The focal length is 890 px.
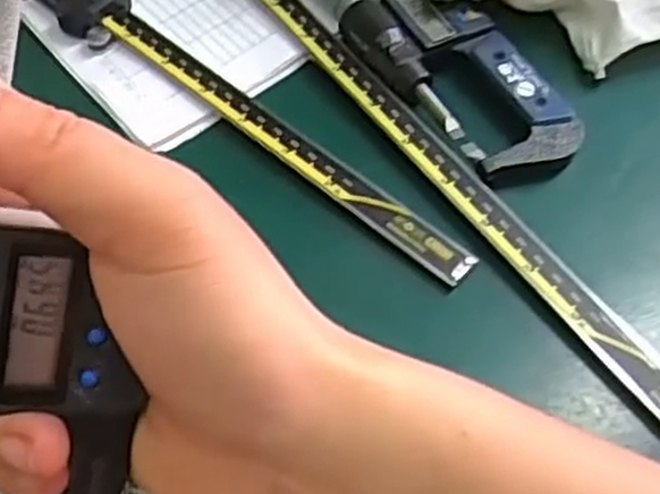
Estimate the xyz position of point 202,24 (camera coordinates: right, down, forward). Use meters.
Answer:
(-0.061, -0.106, 0.424)

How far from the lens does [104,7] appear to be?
16.42 inches

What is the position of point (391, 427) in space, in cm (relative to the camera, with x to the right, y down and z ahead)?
(1.3, 3.8, 18.5)

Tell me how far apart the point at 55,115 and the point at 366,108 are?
0.24 meters

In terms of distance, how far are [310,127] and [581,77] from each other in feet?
0.41

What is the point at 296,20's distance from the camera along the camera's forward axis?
0.42 meters

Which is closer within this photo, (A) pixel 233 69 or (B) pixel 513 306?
(B) pixel 513 306

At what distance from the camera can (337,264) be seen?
36.4 cm

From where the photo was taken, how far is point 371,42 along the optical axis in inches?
15.73

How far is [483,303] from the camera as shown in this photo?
0.35 metres

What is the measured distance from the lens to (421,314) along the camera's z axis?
352mm

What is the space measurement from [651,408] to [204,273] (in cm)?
21.4

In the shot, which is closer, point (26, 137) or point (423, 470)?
point (26, 137)

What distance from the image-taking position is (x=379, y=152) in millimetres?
387

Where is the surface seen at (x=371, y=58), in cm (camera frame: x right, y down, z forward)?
(1.7, -8.3, 39.9)

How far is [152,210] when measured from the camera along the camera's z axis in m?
0.16

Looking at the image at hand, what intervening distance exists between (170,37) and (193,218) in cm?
27.4

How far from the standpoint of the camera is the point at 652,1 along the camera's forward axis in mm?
403

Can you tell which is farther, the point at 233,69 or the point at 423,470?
the point at 233,69

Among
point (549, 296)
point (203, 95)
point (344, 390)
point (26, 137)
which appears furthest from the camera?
point (203, 95)

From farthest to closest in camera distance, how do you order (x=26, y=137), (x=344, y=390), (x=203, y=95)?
1. (x=203, y=95)
2. (x=344, y=390)
3. (x=26, y=137)

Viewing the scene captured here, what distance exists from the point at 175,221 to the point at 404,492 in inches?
2.98

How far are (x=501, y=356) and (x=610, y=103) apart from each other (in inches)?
5.24
